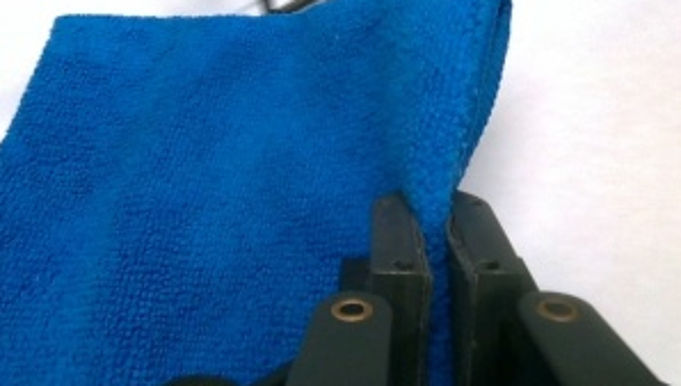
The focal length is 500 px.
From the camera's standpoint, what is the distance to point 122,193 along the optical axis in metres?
0.152

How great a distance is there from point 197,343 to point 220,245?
0.028 metres

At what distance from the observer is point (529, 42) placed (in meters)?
0.196

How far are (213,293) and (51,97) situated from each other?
9.9 centimetres

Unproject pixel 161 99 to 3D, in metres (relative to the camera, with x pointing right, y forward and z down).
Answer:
(-0.060, 0.172, -0.031)

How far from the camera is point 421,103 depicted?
0.361 feet

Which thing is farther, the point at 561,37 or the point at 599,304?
the point at 561,37

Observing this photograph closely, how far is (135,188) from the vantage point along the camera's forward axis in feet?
0.497

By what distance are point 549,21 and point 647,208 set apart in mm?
90

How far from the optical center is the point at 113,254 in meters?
0.135

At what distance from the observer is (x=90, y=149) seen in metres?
0.166

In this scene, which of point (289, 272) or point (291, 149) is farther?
point (291, 149)

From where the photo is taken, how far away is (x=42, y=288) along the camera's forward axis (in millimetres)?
131

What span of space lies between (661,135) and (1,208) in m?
0.218

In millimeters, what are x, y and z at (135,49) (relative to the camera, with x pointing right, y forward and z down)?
(-72, 183, -51)

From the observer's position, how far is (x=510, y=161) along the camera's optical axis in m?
0.169

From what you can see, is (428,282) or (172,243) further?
(172,243)

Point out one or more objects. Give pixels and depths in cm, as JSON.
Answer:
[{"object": "cloth", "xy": [174, 213], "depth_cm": 14.4}]
